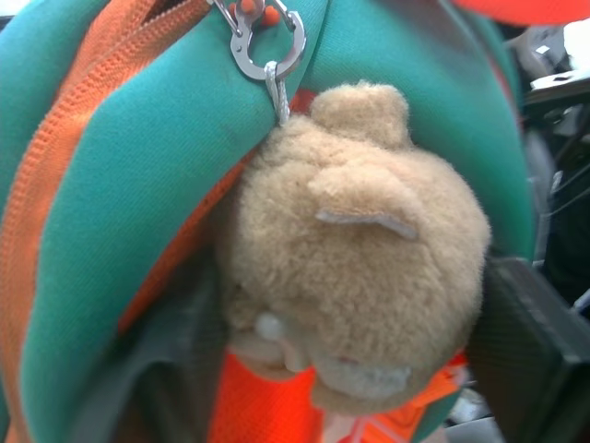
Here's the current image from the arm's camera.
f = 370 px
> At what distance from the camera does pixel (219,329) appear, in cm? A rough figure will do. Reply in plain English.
I'd say 8 cm.
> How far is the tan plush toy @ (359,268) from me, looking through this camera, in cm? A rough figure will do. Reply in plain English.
Estimated at 6 cm.
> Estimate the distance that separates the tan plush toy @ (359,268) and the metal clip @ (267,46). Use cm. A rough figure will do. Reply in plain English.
Close to 5 cm.
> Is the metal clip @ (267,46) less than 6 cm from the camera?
no
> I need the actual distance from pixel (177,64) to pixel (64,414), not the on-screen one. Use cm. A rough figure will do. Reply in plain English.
~7 cm
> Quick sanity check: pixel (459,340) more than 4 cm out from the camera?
yes
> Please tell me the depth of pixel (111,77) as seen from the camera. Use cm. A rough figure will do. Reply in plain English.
Approximately 7 cm.
